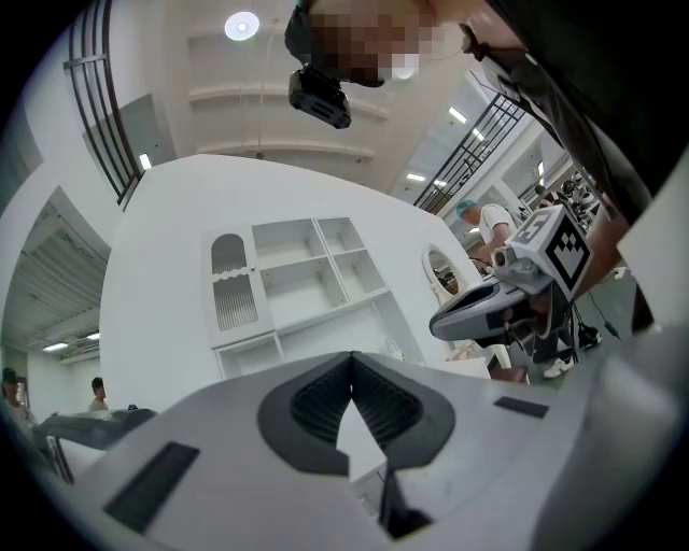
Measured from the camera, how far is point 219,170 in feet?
4.356

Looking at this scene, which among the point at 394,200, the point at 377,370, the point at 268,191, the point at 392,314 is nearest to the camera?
the point at 377,370

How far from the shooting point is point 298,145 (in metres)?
3.778

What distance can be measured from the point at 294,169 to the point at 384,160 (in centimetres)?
460.8

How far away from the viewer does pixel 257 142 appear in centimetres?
331.2

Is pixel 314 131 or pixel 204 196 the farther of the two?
pixel 314 131

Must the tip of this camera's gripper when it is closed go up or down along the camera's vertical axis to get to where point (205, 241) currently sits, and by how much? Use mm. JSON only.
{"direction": "up", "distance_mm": 230}

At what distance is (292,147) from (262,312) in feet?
16.201

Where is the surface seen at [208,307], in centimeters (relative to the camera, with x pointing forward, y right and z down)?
(60.4, -63.6, 15.7)

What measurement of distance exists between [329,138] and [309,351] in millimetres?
5492

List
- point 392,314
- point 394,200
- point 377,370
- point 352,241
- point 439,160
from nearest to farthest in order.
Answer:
point 377,370, point 392,314, point 352,241, point 394,200, point 439,160

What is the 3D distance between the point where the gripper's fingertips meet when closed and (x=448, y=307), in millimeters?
134

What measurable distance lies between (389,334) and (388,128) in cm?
609.6

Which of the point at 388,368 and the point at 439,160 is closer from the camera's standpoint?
the point at 388,368

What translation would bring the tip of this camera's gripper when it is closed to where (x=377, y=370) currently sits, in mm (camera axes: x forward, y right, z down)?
(-30, 9, 0)

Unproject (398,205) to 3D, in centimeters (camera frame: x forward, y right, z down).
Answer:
(205.4, 70.7, -92.8)

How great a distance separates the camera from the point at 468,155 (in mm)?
3304

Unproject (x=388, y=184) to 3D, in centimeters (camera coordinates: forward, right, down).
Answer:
(532.9, 148.6, -320.0)

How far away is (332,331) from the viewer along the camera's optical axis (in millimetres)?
1011

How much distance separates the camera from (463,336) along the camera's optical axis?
0.143m

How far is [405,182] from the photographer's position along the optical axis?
5.437m

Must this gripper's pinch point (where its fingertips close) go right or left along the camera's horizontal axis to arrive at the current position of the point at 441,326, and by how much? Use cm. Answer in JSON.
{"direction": "right", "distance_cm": 9.6}

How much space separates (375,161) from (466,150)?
3.239m

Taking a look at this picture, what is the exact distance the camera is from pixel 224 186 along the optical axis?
124.4 centimetres

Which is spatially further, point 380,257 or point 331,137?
point 331,137

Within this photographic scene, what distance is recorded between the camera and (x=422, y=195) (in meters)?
4.356

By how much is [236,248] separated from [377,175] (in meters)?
6.098
